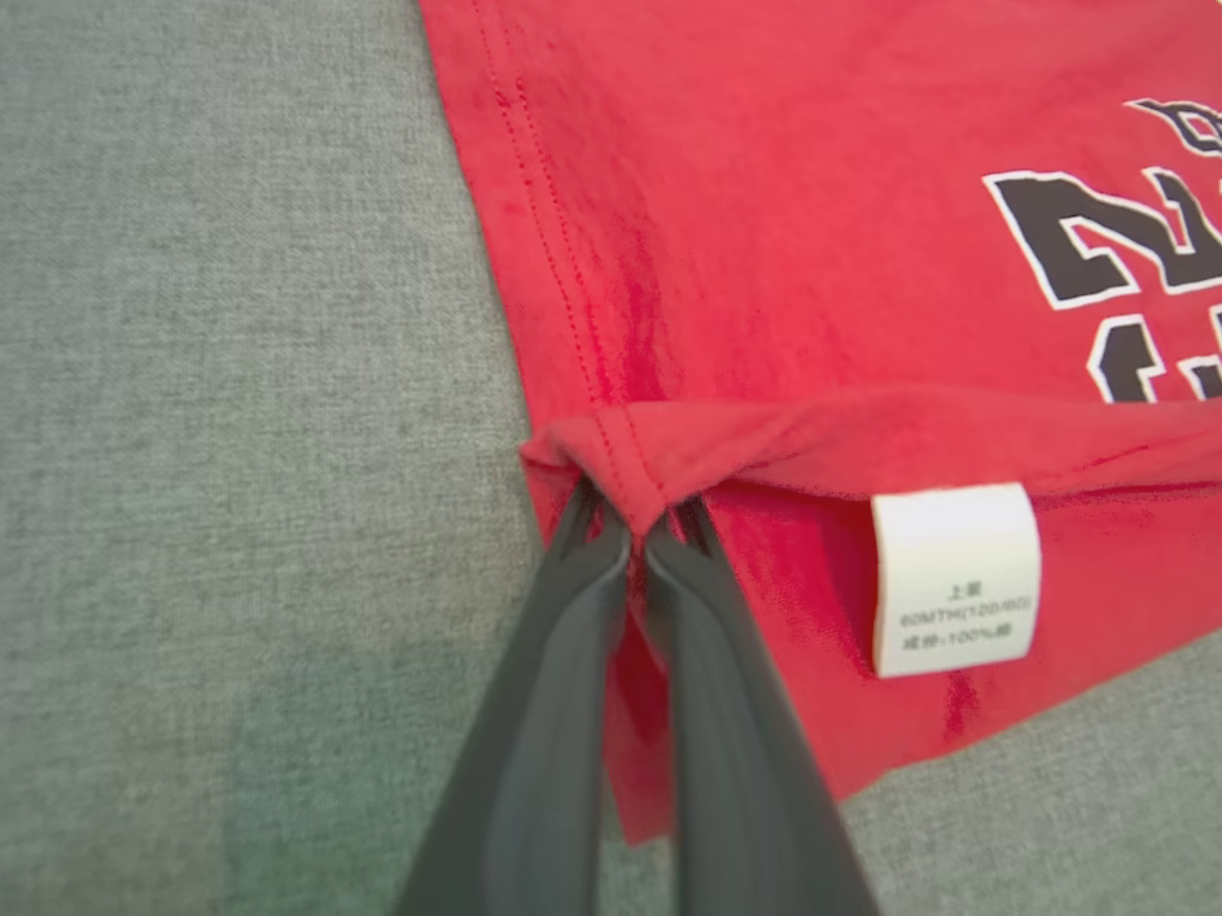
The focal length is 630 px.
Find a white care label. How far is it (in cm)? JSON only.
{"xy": [956, 535], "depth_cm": 10.3}
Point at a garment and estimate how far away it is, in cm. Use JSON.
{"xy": [968, 233], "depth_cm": 16.6}
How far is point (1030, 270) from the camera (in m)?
0.17
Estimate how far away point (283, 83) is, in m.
0.14
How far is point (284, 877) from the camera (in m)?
0.09
